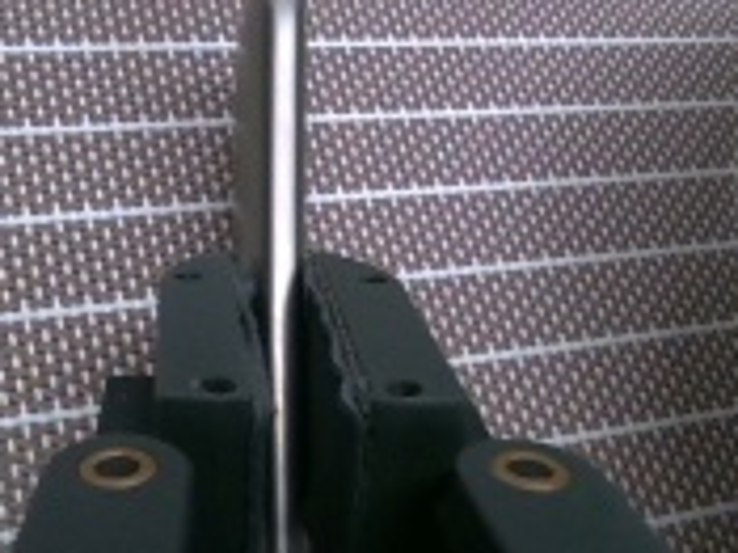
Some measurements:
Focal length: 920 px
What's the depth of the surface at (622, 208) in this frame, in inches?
approximately 5.8 inches
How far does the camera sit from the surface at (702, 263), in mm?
approximately 150 millimetres
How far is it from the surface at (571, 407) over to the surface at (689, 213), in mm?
approximately 42 millimetres
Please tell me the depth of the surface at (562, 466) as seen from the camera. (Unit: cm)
approximately 7.6 centimetres
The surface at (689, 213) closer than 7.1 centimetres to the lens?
no
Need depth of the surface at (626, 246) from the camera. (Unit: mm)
approximately 145 millimetres
